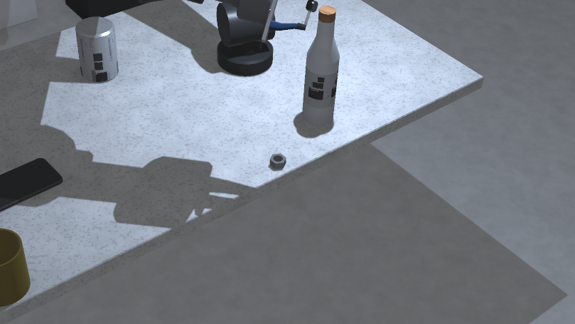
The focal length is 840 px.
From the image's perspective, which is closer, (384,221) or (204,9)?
(204,9)

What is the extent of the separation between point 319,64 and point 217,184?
282 millimetres

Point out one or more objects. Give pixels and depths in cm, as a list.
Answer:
- can (97,49): 160.7 cm
- bottle (321,71): 151.4 cm
- phone (10,189): 140.5 cm

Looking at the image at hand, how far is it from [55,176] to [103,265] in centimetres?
21.4

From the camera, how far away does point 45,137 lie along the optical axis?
5.001 ft

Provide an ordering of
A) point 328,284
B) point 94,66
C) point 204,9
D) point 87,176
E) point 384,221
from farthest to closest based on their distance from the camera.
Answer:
point 384,221
point 328,284
point 204,9
point 94,66
point 87,176

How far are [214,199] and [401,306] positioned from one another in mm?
1020

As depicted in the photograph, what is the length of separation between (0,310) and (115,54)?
0.61m

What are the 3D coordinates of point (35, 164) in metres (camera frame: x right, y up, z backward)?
(-0.435, -0.005, -1.455)

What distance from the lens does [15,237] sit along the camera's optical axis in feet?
4.03

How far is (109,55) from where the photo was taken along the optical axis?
1.63 metres

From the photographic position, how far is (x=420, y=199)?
2618 mm

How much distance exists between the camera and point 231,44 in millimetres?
1661

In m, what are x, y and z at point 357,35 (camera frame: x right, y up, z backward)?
(0.152, 0.275, -1.842)

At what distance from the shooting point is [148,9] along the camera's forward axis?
6.174ft

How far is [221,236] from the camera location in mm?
2454

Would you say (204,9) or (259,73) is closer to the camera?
(259,73)

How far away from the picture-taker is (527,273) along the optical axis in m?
2.40
